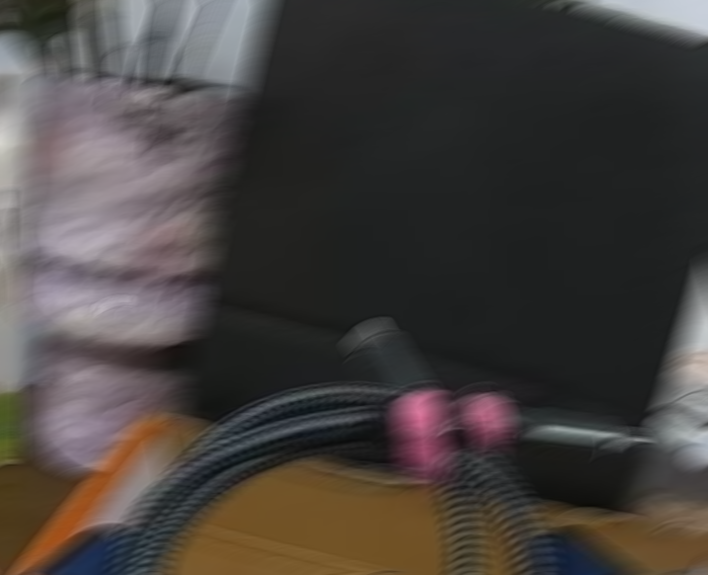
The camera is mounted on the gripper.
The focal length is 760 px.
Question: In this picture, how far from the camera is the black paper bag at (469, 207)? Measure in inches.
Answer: about 15.0 in

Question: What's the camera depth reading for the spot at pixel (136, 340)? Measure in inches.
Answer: about 16.2 in

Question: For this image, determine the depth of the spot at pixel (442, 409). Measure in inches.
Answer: about 6.2 in

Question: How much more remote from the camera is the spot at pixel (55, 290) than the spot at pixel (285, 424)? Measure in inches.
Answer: about 9.8 in

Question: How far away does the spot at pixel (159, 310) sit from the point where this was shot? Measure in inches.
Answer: about 16.4 in

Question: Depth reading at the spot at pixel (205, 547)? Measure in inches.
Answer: about 15.8 in

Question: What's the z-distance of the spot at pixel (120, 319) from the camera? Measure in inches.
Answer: about 16.0 in

